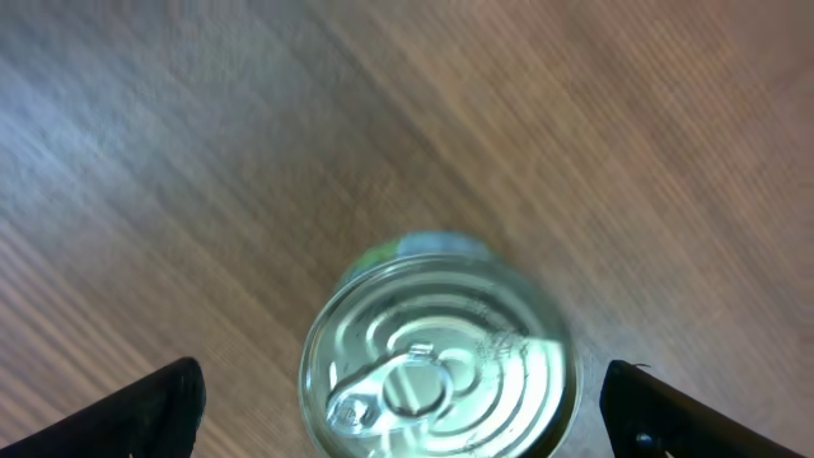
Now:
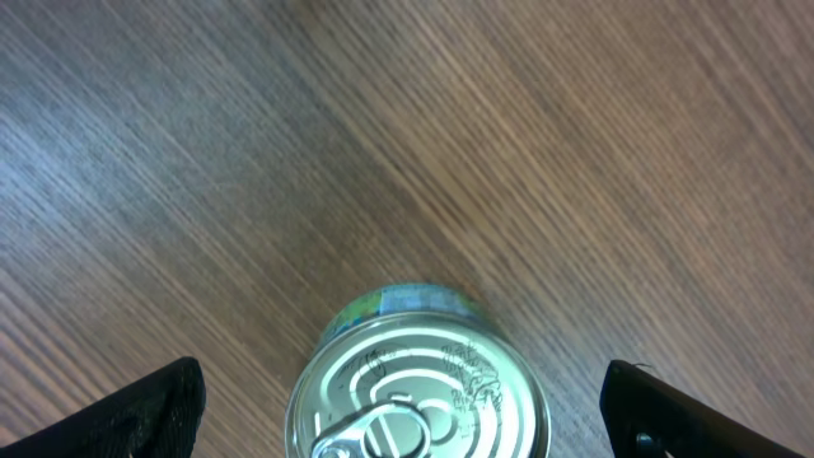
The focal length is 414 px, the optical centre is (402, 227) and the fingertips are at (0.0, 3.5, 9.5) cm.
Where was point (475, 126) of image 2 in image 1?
[501, 56]
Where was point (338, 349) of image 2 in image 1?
[354, 296]
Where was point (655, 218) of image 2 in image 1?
[698, 157]
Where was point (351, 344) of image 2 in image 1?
[368, 290]
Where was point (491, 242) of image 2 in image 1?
[517, 186]
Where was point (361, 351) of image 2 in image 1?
[379, 298]
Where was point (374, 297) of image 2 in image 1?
[392, 242]
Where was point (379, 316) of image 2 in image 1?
[398, 258]
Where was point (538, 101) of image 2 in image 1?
[573, 28]
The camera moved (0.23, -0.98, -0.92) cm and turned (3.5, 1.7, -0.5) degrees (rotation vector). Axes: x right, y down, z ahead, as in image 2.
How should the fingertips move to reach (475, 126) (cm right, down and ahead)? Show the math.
In image 1: (501, 56)
Lens distortion: small
With the camera's turn undone = (501, 56) rotated by (-3.5, -1.7, 0.5) degrees = (487, 87)
Shift in y = 87 - 126 = -39 px
Pixels from centre = 87 - 227 = -140 px
Depth = (focal length * move down - pixels from centre * move ahead) / shift = (414 * (-0.98) - (-140) * (-0.92)) / (-39) = (-405.72 - 128.8) / (-39) = -534.52 / (-39) = 13.7 cm
Right of the camera = (x - centre x) * depth / focal length = (475 - 402) * 13.7 / 414 = 2.4 cm
Down from the camera = (y - centre y) * depth / focal length = (126 - 227) * 13.7 / 414 = -3.3 cm
Offset = (right, down, depth) - fingertips = (2.4, -3.3, 13.7) - (0.0, 3.5, 9.5) = (2.4, -6.8, 4.2) cm
Is that point where the fingertips would close? no
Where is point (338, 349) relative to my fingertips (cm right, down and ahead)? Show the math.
In image 1: (354, 296)
Lens distortion: small
With the camera's turn undone = (354, 296) rotated by (-3.5, -1.7, 0.5) degrees = (340, 322)
Shift in y = 322 - 349 = -27 px
Pixels from centre = 322 - 227 = 95 px
Depth = (focal length * move down - pixels from centre * move ahead) / shift = (414 * (-0.98) - 95 * (-0.92)) / (-27) = (-405.72 - (-87.4)) / (-27) = -318.32 / (-27) = 11.8 cm
Right of the camera = (x - centre x) * depth / focal length = (338 - 402) * 11.8 / 414 = -1.8 cm
Down from the camera = (y - centre y) * depth / focal length = (349 - 227) * 11.8 / 414 = 3.5 cm
Offset = (right, down, depth) - fingertips = (-1.8, 3.5, 11.8) - (0.0, 3.5, 9.5) = (-1.8, 0.0, 2.3) cm
Is that point where the fingertips would close? no
